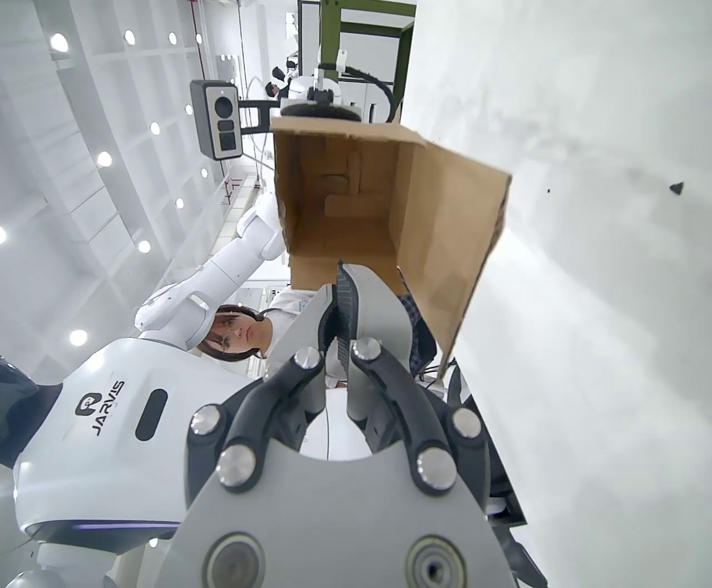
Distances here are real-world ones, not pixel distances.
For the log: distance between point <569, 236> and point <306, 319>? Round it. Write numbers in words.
twenty-three centimetres
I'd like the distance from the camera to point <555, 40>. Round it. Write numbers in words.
twenty centimetres
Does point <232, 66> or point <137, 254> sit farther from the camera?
point <232, 66>
